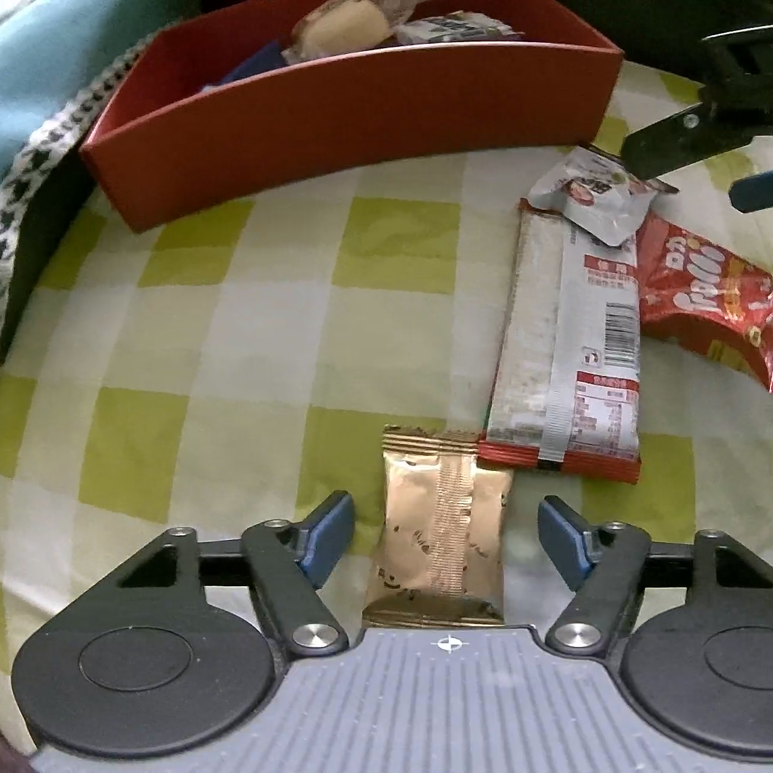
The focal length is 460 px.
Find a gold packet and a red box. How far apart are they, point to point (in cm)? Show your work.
Gold packet: at (438, 570), depth ≈ 15.0 cm
Red box: at (167, 151), depth ≈ 17.9 cm
Gap in the image plane ≈ 24.6 cm
Depth gap = 17.9 - 15.0 = 2.9 cm
Total distance = √(gap in the image plane² + depth gap²) = √(24.6² + 2.9²) = 24.8 cm
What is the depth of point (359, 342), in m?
0.201
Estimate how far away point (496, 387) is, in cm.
18.0
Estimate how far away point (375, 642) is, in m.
0.064
